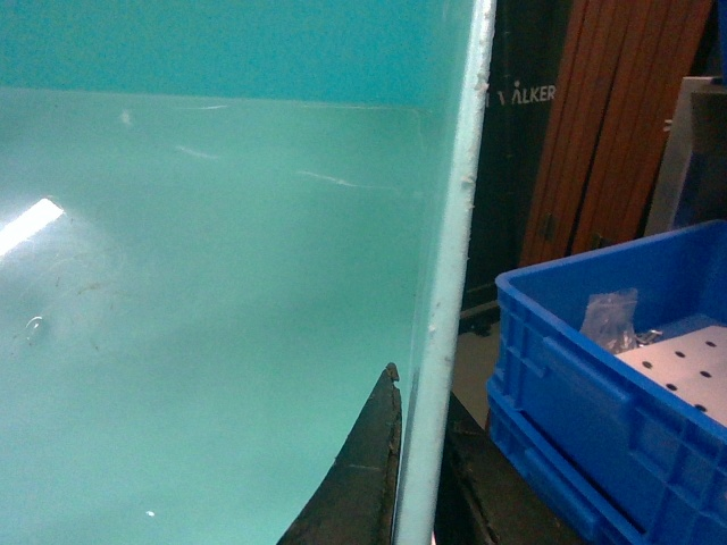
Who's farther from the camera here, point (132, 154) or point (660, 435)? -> The farther one is point (660, 435).
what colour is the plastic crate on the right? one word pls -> Blue
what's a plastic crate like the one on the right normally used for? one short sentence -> It's used for storing and carrying items.
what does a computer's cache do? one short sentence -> It keeps frequently used data close at hand so it can be accessed faster.
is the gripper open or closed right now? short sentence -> It looks closed, or nearly closed, around the edge of the teal panel.
